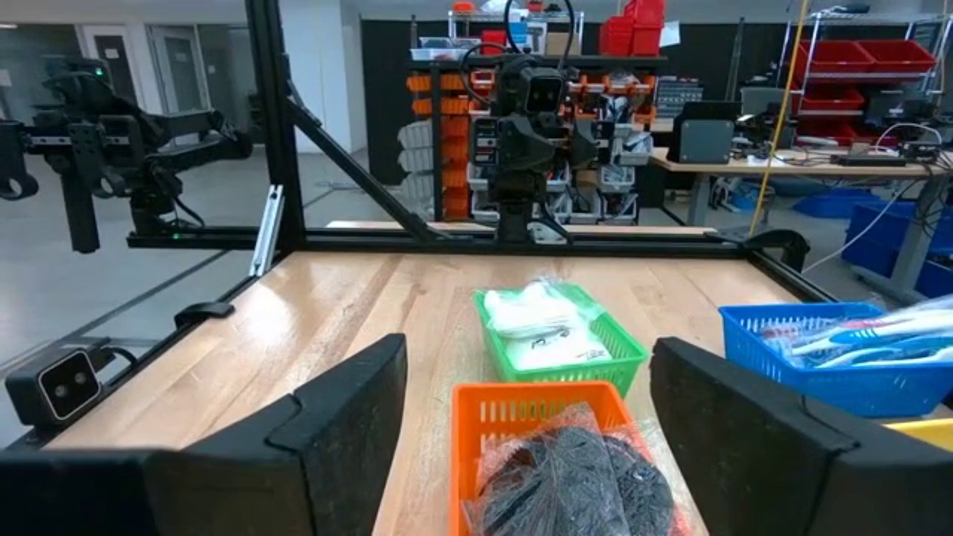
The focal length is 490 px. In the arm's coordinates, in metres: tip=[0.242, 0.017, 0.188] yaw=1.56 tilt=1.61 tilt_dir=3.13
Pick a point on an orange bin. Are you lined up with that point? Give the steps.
Orange bin: at (501, 410)
Going straight down, the gripper lands: below the image
Error right in the image ≈ 0.004 m
Error up in the image ≈ 0.197 m
Image right, in the arm's axes = (cos(yaw), sin(yaw)) = (cos(1.56), sin(1.56)) = (0.011, 1.000)
Image up, in the arm's axes = (-sin(yaw), cos(yaw)) = (-1.000, 0.011)
Move = error right · image right + error up · image up = 0.004 · (0.011, 1.000) + 0.197 · (-1.000, 0.011) = (-0.197, 0.006) m
New position = tip + move = (0.242, 0.017) + (-0.197, 0.006) = (0.045, 0.023) m
Length of the move = √((-0.197)² + 0.006²) = 0.197 m
Lined up (within 0.02 m)? 0.197 ≥ 0.02, so no
